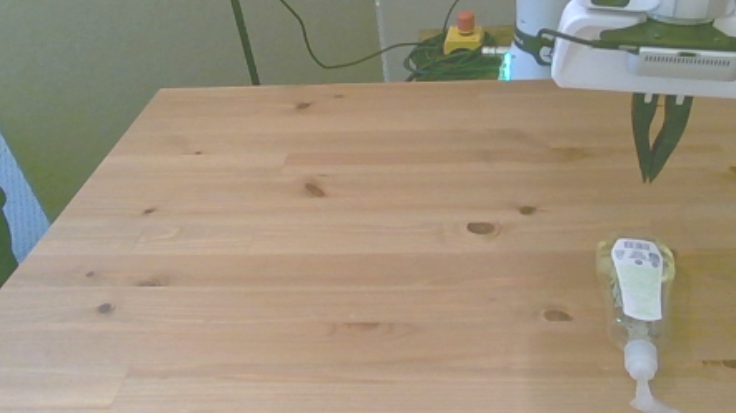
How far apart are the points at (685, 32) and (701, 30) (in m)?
0.014
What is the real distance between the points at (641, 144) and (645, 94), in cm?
5.1
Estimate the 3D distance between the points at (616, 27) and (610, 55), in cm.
2.6
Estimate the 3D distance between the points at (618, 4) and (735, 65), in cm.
11.6
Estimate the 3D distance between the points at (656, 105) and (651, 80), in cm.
3.0
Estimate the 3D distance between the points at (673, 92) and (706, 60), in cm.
4.1
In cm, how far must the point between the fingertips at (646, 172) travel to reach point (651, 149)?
3.5
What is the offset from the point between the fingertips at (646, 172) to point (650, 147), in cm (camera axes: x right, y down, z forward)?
-0.5, -2.5, -2.7
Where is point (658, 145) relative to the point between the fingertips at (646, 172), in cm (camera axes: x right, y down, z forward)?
0.2, -2.6, -2.9
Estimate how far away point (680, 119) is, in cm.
58.8
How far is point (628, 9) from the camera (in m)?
0.522
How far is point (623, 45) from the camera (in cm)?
55.7
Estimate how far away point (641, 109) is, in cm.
58.9
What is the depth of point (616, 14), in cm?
53.2
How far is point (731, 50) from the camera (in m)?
0.545
